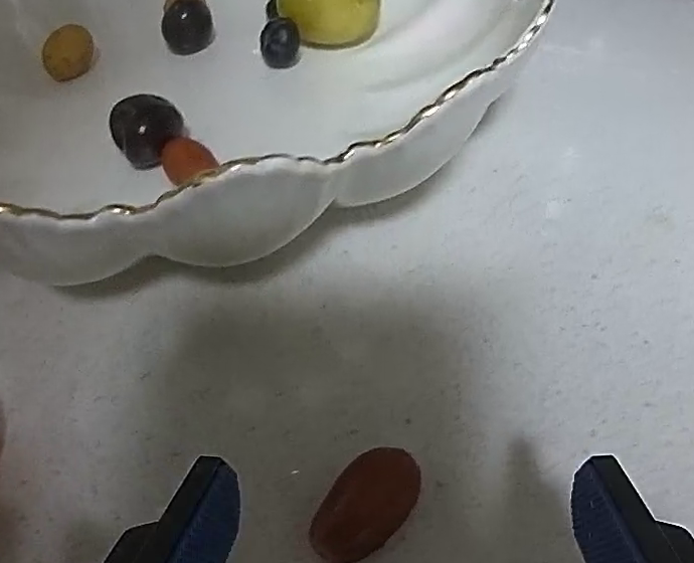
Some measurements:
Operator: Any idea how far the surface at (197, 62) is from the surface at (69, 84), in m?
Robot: Looks like 0.066 metres.
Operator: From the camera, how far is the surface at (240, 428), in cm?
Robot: Looks like 16.4 centimetres.
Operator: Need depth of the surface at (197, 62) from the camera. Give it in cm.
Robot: That's 27.8 centimetres.
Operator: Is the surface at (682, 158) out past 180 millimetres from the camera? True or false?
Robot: true
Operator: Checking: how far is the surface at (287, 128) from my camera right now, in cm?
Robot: Maybe 24.0 centimetres.
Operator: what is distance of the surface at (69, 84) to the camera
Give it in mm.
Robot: Looks like 274 millimetres.
